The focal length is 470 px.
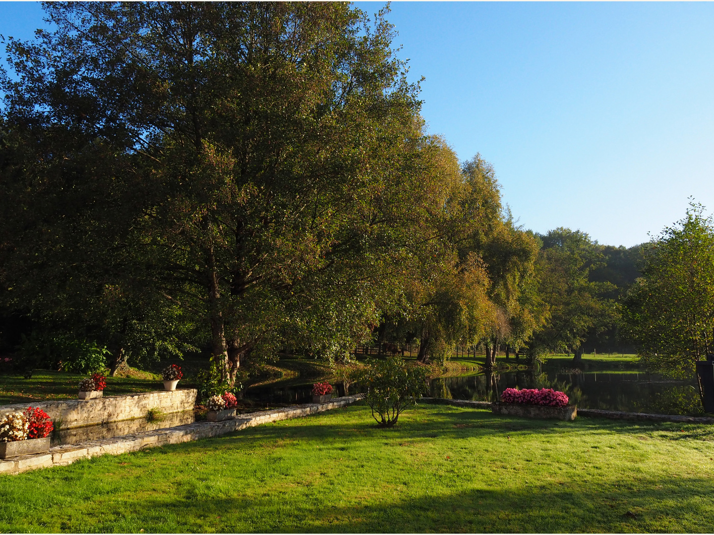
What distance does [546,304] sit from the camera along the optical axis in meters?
41.4

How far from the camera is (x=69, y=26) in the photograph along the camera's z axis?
1519 cm

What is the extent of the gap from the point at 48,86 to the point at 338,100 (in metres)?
8.75

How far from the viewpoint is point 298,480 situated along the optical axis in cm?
672

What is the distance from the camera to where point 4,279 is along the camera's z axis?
1270 centimetres

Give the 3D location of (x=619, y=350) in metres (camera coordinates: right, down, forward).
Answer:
(36.01, 11.39, 64.71)

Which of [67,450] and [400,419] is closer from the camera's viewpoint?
[67,450]

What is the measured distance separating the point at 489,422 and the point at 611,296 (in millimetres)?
67244

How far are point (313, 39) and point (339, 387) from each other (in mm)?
16890

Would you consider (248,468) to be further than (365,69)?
No

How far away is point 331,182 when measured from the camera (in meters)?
13.6

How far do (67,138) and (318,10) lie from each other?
8.43m

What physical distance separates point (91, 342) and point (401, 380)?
1641 cm

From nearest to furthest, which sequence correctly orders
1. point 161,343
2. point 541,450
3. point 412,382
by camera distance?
point 541,450 → point 412,382 → point 161,343

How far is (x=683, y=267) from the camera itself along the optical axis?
15.8 m

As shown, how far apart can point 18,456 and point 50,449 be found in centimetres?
56

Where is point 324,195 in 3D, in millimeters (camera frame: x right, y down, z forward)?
(-979, -2147, 14065)

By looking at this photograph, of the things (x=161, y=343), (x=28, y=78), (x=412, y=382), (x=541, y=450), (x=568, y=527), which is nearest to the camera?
(x=568, y=527)

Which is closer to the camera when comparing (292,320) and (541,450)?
(541,450)

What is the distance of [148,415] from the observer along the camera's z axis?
14.0 m

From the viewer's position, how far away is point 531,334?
3718 centimetres

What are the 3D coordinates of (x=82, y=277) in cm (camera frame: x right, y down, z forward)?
(-721, 25, 1243)

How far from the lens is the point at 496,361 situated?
4696 cm
